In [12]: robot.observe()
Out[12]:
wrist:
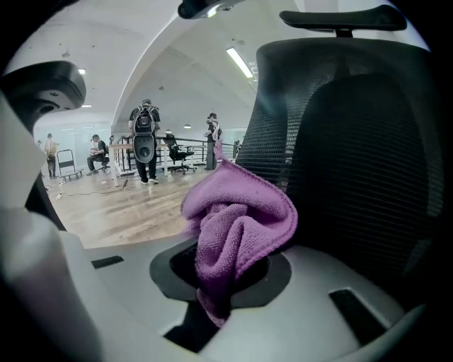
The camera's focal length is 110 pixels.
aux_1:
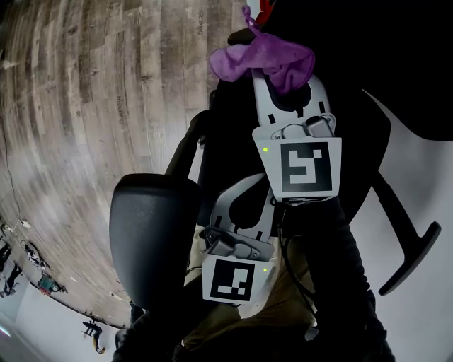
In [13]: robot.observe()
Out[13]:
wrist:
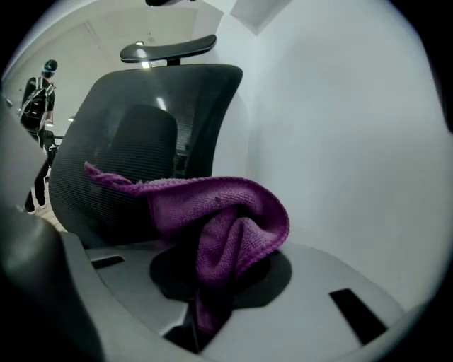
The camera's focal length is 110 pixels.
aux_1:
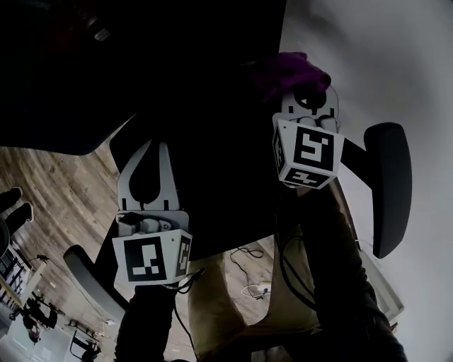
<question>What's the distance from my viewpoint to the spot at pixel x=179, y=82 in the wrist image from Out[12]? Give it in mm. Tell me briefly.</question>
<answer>Approximately 2800 mm.</answer>
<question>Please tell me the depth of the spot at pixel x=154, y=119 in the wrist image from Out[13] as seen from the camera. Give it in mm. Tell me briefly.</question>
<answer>Looks like 146 mm.</answer>
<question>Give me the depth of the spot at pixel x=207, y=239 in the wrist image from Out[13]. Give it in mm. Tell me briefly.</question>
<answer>That's 76 mm.</answer>
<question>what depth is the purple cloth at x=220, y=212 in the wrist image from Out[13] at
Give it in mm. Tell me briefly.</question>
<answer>Its depth is about 82 mm.</answer>
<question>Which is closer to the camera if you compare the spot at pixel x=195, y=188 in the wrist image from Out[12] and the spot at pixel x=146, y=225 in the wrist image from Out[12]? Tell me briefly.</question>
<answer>The spot at pixel x=195, y=188 in the wrist image from Out[12] is closest.</answer>
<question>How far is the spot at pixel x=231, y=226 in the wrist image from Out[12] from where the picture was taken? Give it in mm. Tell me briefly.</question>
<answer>Around 80 mm.</answer>
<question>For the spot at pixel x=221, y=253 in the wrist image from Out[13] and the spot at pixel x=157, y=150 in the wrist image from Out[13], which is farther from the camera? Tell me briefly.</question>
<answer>The spot at pixel x=157, y=150 in the wrist image from Out[13] is further away.</answer>
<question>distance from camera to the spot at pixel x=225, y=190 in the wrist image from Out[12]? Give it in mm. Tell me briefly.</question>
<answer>Around 96 mm.</answer>
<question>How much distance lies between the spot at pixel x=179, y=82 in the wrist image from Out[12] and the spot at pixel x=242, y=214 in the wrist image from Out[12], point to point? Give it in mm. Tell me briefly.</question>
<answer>Around 4596 mm.</answer>
